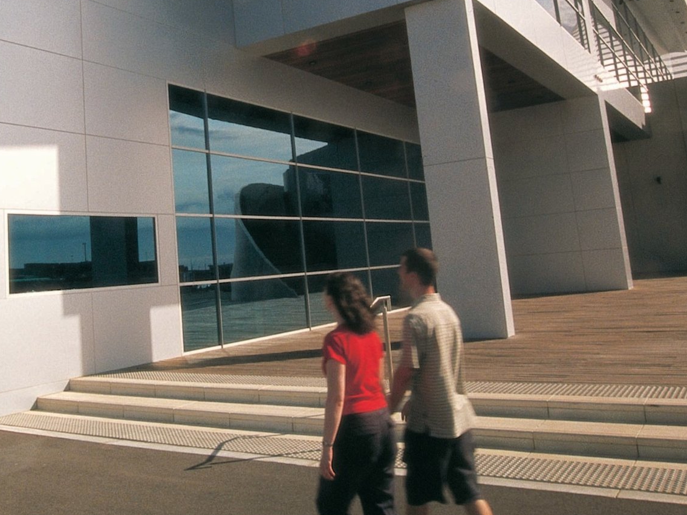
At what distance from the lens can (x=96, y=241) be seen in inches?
396

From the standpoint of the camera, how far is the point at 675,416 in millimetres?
6428

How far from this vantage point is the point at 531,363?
9.05 metres

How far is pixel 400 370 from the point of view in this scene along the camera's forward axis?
3655mm

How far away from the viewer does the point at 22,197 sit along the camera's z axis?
351 inches

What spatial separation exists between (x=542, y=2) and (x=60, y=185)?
11816mm

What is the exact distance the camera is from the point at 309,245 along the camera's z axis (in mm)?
14938

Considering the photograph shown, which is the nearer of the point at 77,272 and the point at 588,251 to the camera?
the point at 77,272

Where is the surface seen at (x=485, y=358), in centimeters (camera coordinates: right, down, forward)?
(171, 124, 972)

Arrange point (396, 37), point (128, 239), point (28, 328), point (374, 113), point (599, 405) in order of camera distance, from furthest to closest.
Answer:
point (374, 113) → point (396, 37) → point (128, 239) → point (28, 328) → point (599, 405)

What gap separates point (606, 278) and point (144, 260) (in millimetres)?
13602

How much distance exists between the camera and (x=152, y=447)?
6.85 meters

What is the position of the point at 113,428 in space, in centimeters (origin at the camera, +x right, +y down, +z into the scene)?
(-251, 188, 770)

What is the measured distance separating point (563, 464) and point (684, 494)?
904mm

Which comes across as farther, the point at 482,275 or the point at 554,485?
the point at 482,275

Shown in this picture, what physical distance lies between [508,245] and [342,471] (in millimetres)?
19082

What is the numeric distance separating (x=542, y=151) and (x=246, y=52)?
1025 cm

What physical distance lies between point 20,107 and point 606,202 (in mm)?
15726

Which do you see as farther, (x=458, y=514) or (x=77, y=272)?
(x=77, y=272)

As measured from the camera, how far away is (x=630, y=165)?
2779 centimetres

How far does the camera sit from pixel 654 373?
7.94 meters

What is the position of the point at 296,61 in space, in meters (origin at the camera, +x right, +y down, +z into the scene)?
(-1.02, -4.14, 14.96)

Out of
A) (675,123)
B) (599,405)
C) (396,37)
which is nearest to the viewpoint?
(599,405)
